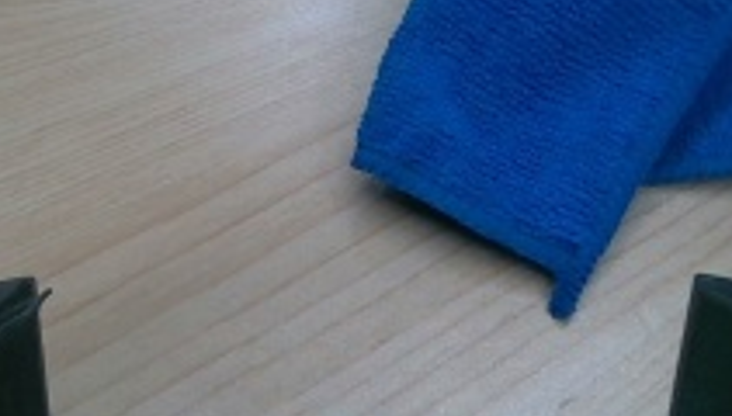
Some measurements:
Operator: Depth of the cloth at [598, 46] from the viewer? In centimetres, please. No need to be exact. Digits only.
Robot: 17
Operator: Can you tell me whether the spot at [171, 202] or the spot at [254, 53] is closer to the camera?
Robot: spot at [171, 202]
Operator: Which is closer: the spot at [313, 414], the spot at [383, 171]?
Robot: spot at [313, 414]
